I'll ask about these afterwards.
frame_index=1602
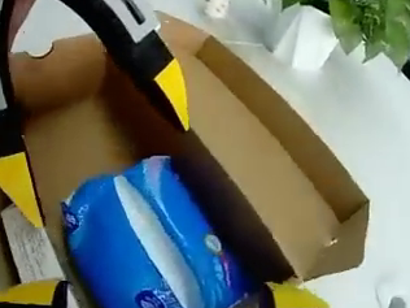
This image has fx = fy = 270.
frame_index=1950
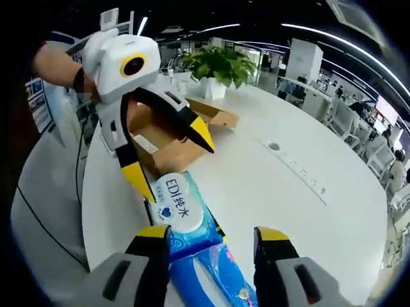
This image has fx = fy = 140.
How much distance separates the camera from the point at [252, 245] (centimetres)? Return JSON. {"answer_cm": 20.4}
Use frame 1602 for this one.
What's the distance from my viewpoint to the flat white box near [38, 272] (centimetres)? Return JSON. {"answer_cm": 12.9}
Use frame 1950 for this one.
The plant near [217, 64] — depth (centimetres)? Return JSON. {"answer_cm": 49.7}
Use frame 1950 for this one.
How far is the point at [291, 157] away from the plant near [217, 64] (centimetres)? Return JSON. {"answer_cm": 51.0}
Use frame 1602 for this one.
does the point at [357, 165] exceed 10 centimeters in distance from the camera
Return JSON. {"answer": true}
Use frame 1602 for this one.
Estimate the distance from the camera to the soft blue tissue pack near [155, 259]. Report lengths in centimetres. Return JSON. {"answer_cm": 15.9}
